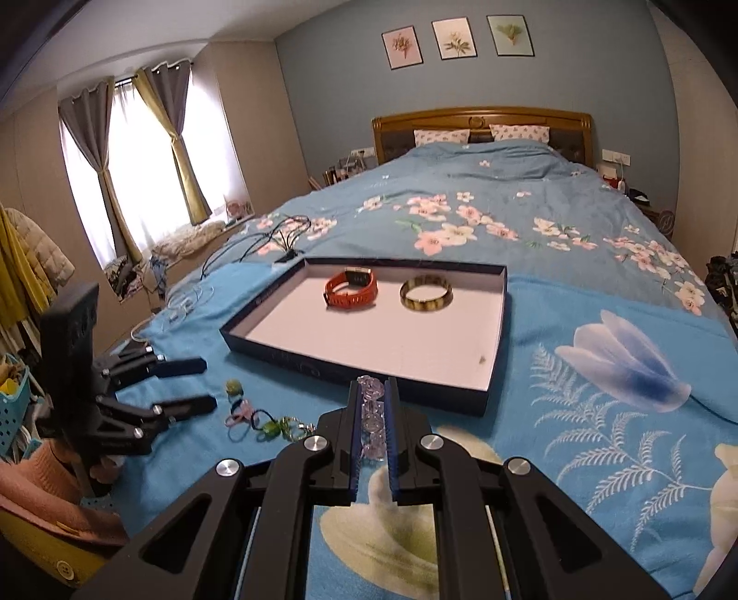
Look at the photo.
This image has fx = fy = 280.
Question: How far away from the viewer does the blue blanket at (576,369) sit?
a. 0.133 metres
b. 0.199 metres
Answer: b

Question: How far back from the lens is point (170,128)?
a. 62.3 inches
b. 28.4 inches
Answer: a

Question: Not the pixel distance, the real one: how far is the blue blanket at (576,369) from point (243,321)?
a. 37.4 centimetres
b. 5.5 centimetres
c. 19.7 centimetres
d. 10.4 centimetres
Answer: a

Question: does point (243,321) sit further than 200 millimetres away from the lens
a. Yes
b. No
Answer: a

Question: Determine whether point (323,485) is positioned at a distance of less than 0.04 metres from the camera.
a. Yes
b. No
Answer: b

